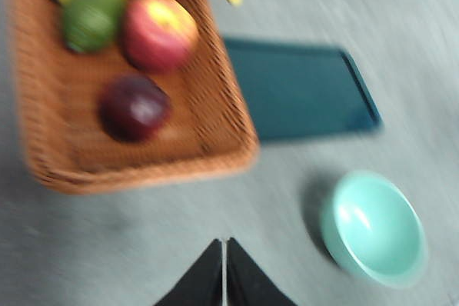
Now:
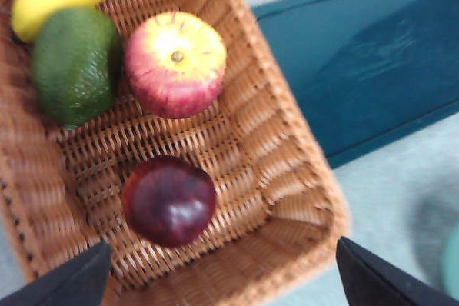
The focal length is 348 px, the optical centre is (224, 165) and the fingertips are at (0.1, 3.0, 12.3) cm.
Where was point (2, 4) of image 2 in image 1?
out of view
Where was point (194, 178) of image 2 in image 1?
[156, 91]
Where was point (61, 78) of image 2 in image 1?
[81, 10]
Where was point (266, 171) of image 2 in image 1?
[205, 122]
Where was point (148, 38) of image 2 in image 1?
[149, 5]
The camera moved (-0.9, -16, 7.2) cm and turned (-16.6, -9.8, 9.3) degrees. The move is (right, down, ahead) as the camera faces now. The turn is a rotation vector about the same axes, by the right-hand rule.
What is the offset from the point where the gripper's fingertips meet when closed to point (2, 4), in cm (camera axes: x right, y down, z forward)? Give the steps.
Same point in image 1: out of view, so can't triangulate
Depth ≈ 26.0 cm
Right of the camera = (x − centre x) × depth / focal length = (2 − 224) × 26.0 / 348 = -16.6 cm
Down from the camera = (y − centre y) × depth / focal length = (4 − 165) × 26.0 / 348 = -12.0 cm
Offset = (right, down, depth) − fingertips = (-16.6, -12.0, 26.0) − (0.1, 3.0, 12.3) = (-16.7, -15.0, 13.7) cm
Is that point where the fingertips would close? no
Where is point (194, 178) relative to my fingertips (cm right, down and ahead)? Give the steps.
Same point in image 1: (156, 91)
Lens distortion: small
With the camera's turn undone = (156, 91) rotated by (16.6, 9.8, -9.3) degrees = (192, -13)
Parallax in y = -13 − 178 = -191 px
Pixels from centre = -13 − 165 = -178 px
Depth = (focal length × move down − pixels from centre × move ahead) / parallax = (348 × (-16) − (-178) × 7.2) / (-191) = (-5568 − (-1281.6)) / (-191) = -4286.4 / (-191) = 22.4 cm
Right of the camera = (x − centre x) × depth / focal length = (194 − 224) × 22.4 / 348 = -1.9 cm
Down from the camera = (y − centre y) × depth / focal length = (178 − 165) × 22.4 / 348 = 0.8 cm
Offset = (right, down, depth) − fingertips = (-1.9, 0.8, 22.4) − (0.1, 3.0, 12.3) = (-2.0, -2.2, 10.1) cm
Is that point where the fingertips would close? no
